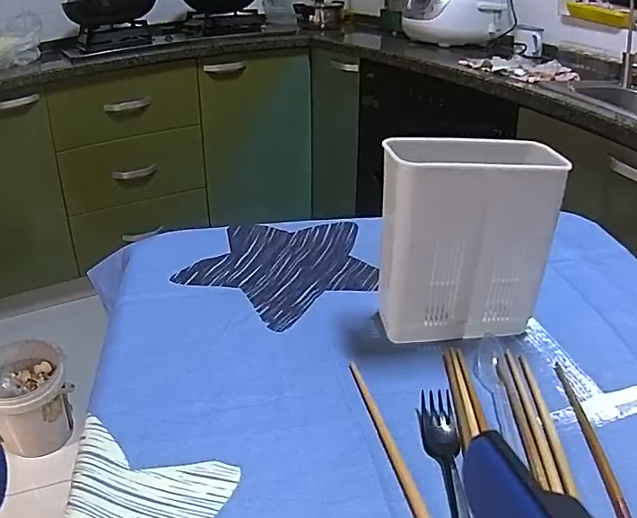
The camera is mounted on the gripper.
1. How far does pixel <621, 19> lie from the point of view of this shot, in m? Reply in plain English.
1.31 metres.
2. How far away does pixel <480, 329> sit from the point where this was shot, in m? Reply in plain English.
Looks like 0.46 metres.
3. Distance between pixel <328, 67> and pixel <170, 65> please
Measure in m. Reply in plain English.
Roughly 0.50 metres.
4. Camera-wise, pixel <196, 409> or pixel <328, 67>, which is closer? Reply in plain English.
The nearer one is pixel <196, 409>.
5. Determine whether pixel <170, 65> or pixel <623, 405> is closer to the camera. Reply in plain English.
The nearer one is pixel <623, 405>.
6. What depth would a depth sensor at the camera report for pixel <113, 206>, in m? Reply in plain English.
About 1.68 metres.
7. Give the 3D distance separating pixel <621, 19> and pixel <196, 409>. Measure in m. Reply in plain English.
Estimated: 1.57 metres.
